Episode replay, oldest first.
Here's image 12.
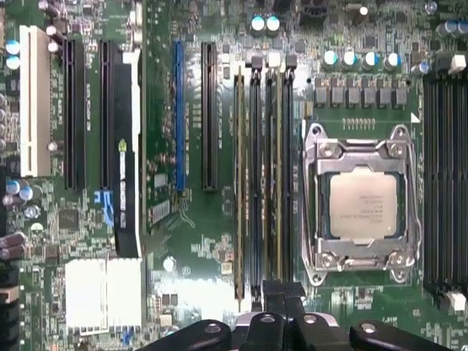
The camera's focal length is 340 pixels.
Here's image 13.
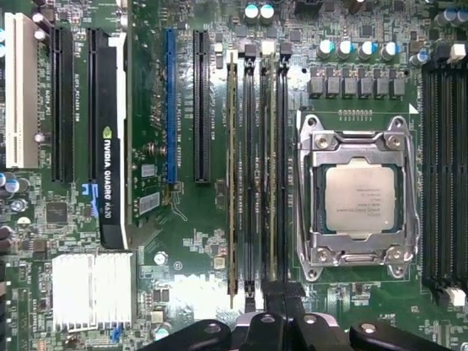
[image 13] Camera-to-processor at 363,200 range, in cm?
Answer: about 20.4 cm
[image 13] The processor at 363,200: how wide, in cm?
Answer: about 4.4 cm
